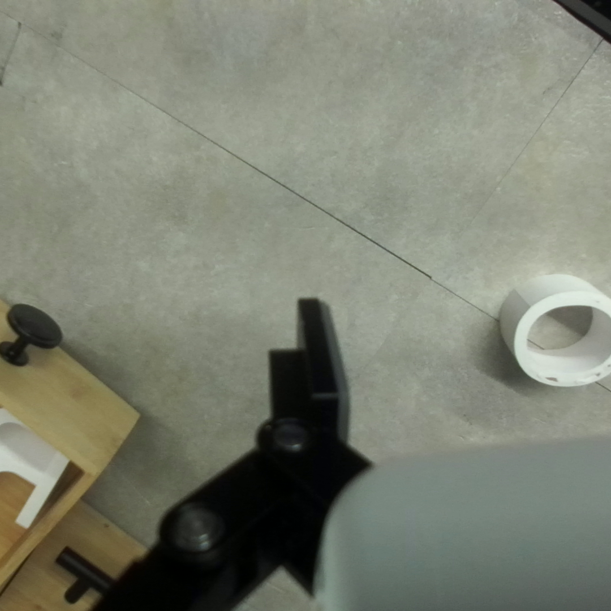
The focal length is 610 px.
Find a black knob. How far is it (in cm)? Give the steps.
Position in the image: (34, 326)
Opposite edges: (15, 365), (42, 311)
Apparent span = √((42 − 15)² + (365 − 311)²) = 60 px
Physical span ≈ 3.2 cm
Distance from the camera = focal length × physical span ÷ apparent span = 610 × 3.2 ÷ 60 = 32.5 cm
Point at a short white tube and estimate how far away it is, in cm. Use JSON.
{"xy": [587, 370], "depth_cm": 39.6}
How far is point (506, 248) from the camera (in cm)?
38.5
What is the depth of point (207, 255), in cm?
41.3
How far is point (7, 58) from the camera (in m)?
0.39
